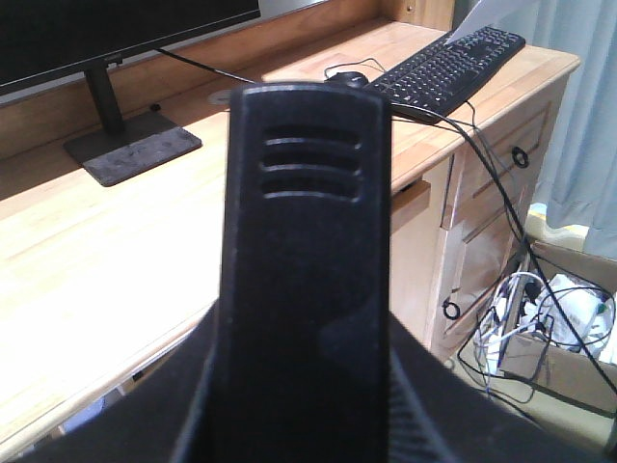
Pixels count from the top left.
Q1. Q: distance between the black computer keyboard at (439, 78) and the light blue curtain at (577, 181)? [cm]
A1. 92.6

